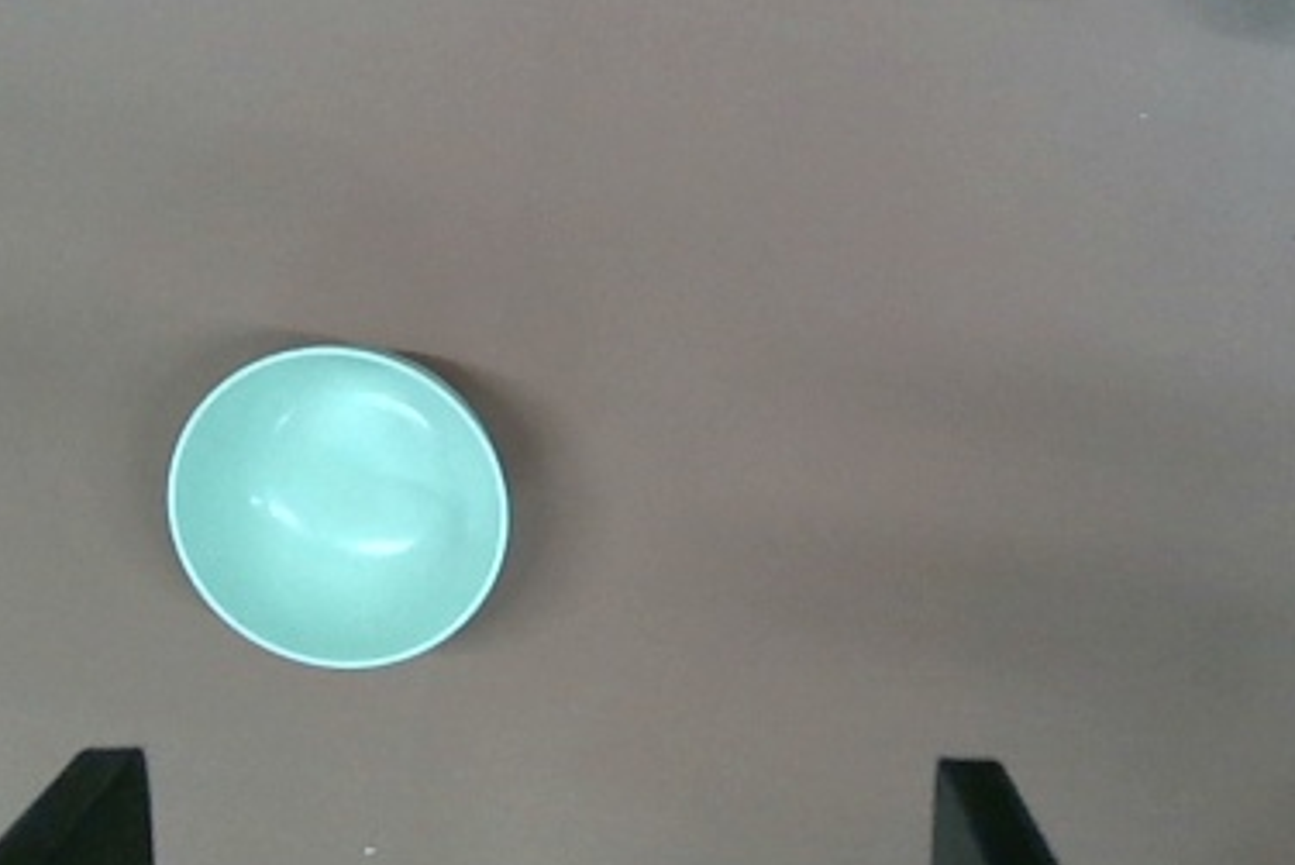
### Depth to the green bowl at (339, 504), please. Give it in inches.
22.7 in

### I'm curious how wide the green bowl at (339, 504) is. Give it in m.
0.137 m

